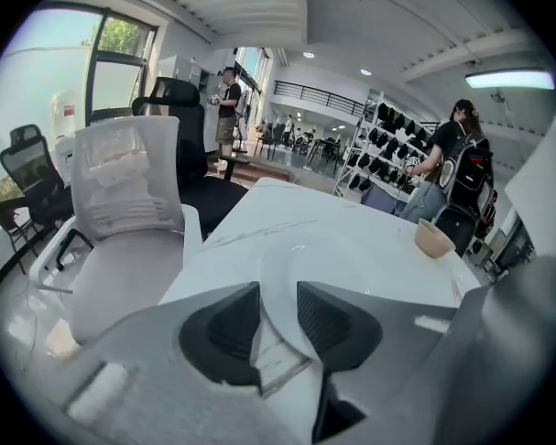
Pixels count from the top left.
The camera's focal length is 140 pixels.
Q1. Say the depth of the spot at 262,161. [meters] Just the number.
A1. 2.889

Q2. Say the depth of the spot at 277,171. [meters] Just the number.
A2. 2.541

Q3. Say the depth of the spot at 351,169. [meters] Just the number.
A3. 2.124

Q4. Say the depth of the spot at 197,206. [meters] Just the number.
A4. 0.685

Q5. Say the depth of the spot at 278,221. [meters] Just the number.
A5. 0.205

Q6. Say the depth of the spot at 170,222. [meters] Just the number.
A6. 0.475

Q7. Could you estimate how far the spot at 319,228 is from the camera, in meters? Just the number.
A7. 0.213

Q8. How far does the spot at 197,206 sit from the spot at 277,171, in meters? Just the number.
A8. 2.101

